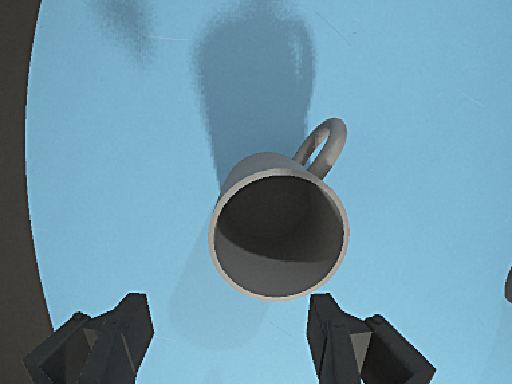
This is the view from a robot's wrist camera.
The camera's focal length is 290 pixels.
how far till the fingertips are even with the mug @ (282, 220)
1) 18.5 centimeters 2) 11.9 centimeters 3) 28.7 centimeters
2

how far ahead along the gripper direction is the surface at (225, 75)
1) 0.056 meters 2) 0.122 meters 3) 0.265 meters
2

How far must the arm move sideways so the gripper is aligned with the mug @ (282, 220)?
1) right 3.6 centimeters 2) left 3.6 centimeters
1

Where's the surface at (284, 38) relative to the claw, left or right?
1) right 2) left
1

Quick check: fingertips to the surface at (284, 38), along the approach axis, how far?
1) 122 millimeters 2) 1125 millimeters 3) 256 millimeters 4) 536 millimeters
1

